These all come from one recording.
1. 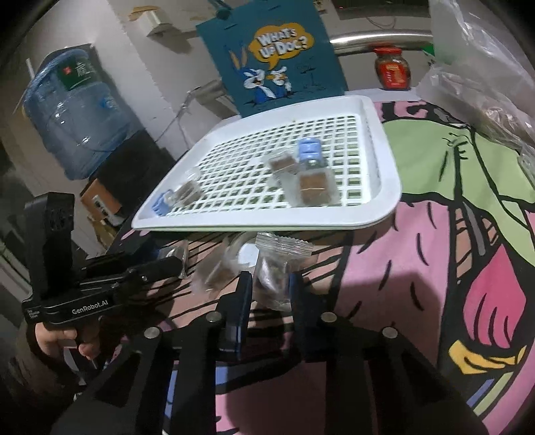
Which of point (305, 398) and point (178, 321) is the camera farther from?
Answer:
My answer is point (178, 321).
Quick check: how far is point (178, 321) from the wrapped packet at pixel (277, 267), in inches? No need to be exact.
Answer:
About 4 inches, straight-line.
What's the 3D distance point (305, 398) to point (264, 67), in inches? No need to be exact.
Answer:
21 inches or so.
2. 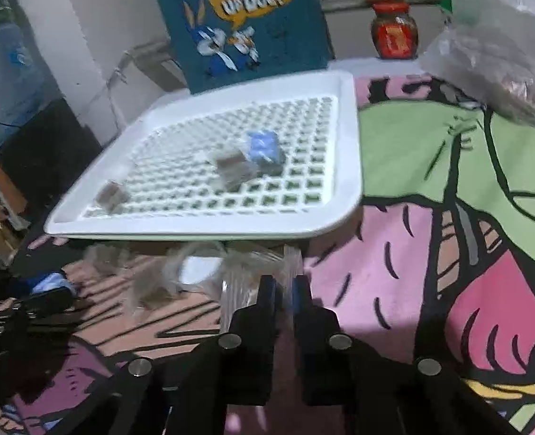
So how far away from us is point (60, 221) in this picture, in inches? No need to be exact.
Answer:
11 inches from the camera.
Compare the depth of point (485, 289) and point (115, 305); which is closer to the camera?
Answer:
Pretty sure it's point (485, 289).
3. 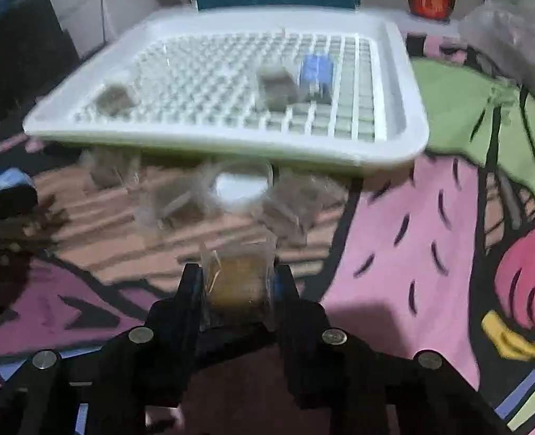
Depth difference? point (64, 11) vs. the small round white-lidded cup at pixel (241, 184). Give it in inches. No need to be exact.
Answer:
Around 10 inches, I think.
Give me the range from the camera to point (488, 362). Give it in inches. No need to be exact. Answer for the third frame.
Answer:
Somewhere near 4 inches.
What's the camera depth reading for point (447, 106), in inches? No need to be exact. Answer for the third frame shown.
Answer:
About 9 inches from the camera.
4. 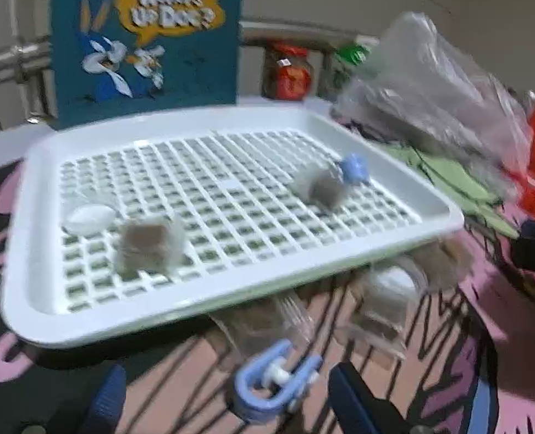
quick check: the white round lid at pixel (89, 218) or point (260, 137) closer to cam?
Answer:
Closer: the white round lid at pixel (89, 218)
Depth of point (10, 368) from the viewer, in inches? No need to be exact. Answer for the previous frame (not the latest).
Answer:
Roughly 5 inches from the viewpoint.
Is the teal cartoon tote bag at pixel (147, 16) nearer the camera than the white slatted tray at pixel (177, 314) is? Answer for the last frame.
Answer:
No.
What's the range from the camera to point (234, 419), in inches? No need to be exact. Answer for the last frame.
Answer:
That's 5 inches.
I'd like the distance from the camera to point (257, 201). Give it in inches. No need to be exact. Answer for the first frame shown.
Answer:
That's 8 inches.
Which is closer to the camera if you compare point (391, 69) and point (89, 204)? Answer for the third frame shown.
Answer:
Point (89, 204) is nearer the lens.
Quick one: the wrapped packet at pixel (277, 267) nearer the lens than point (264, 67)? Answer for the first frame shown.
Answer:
Yes.
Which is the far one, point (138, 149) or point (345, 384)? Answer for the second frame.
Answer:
Point (138, 149), I'd say.
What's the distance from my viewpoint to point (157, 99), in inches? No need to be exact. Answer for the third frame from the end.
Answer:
Roughly 24 inches from the viewpoint.
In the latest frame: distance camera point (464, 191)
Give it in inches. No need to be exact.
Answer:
About 15 inches.
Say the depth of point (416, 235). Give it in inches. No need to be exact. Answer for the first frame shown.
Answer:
Depth: 5 inches.
